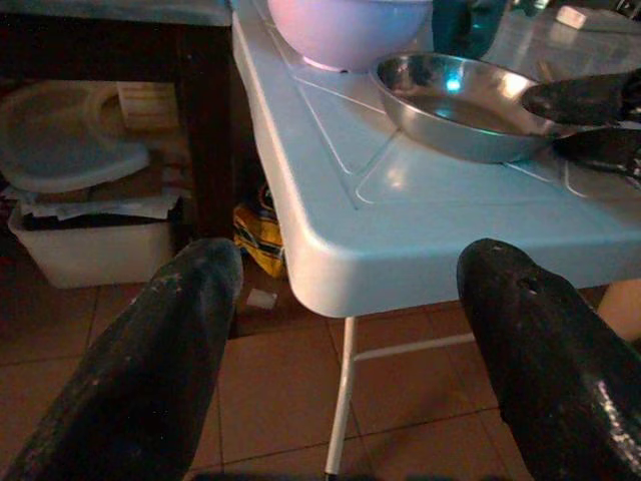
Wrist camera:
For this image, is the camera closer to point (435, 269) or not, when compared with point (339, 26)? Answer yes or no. Yes.
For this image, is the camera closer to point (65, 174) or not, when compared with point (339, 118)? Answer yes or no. No.
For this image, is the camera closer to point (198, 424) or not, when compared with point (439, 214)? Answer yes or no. Yes.
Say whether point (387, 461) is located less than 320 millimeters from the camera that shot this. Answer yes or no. No.
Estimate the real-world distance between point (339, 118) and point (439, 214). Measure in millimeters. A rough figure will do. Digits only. 114
